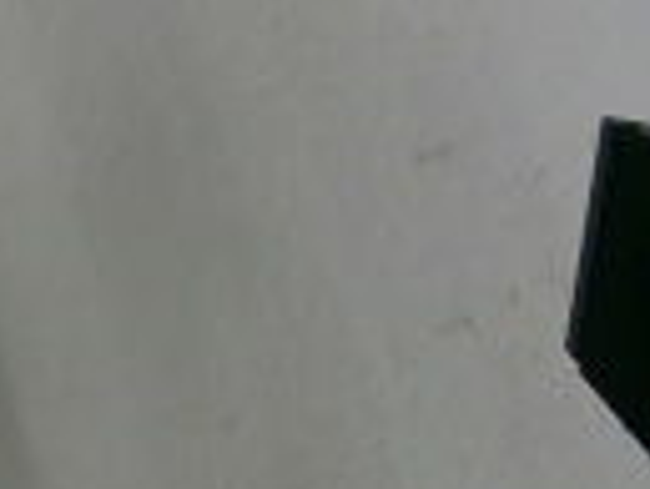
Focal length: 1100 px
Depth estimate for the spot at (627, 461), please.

7.9 in.

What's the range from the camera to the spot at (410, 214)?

7.4 in.

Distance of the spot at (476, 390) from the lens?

7.6 in.

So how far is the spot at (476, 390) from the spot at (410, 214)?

1.2 in.

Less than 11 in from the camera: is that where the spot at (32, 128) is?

Yes.

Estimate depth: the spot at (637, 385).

4.2 in.

